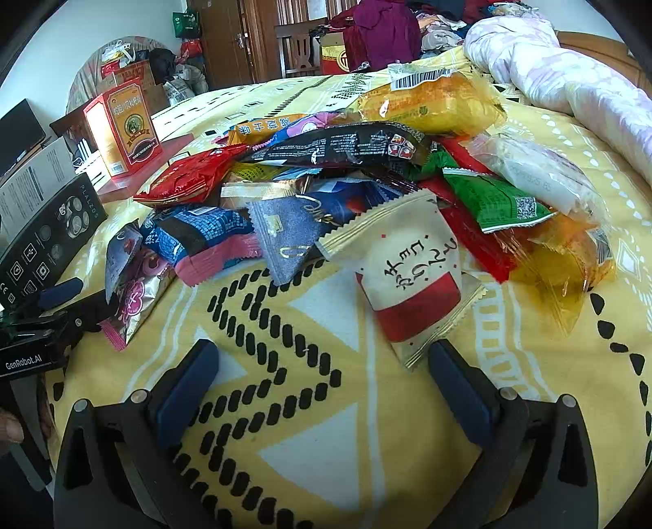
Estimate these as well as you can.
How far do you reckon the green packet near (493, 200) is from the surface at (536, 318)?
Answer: 6.4 cm.
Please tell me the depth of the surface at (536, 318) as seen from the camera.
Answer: 9.0 cm.
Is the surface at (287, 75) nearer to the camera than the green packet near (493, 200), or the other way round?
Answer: The green packet near (493, 200).
